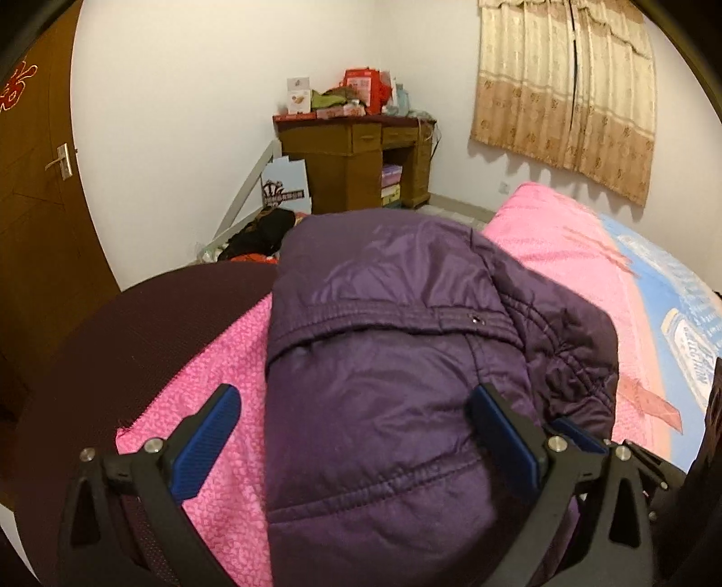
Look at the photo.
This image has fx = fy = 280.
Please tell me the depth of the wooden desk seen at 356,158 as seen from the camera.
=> 48.2 inches.
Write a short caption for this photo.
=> A robot gripper reaches toward a folded purple padded garment in a bedroom.
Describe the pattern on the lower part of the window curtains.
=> Small floral-like motifs on tan
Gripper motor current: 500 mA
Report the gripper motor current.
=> The gripper motor current is 500 mA.
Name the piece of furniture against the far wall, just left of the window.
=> It is a wooden desk with things piled on top.
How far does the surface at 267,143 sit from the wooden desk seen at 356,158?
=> 21.3 inches.
